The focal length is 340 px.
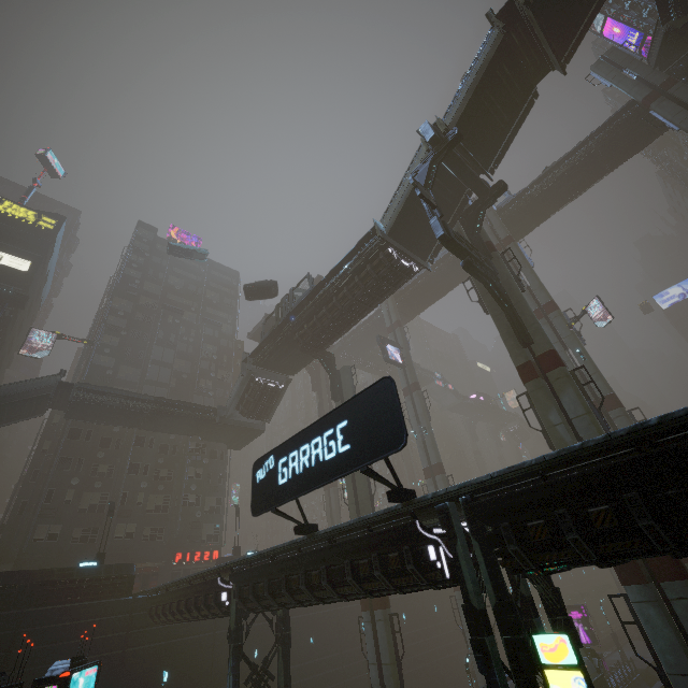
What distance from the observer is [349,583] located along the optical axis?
11.3 metres

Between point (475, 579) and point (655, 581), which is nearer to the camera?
point (475, 579)

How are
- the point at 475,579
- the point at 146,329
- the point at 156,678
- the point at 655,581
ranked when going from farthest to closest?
the point at 146,329
the point at 156,678
the point at 655,581
the point at 475,579

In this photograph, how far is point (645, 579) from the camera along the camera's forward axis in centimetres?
1300

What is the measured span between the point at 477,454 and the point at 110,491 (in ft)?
216

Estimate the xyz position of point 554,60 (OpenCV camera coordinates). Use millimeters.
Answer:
(13126, -17691, 21484)

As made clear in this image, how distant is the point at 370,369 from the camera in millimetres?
60562

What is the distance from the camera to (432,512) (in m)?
11.5

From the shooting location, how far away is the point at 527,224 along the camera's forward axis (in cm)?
3900

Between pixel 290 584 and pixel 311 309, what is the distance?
1916 cm

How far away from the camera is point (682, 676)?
11.7 m

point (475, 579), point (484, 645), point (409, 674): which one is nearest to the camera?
point (484, 645)

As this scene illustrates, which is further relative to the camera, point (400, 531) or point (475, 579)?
point (400, 531)

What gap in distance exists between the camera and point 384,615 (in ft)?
69.8

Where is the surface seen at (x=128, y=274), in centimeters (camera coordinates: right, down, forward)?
(-3031, -975, 4838)

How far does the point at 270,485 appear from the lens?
1222cm

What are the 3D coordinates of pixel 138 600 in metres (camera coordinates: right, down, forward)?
(-14.42, 17.96, 24.09)

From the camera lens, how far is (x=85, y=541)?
32469 mm

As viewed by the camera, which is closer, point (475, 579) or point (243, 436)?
point (475, 579)

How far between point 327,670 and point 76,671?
25.1 meters

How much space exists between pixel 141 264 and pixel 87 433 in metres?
25.9

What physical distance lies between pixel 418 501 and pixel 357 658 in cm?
3347

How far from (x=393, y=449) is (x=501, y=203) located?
128 feet
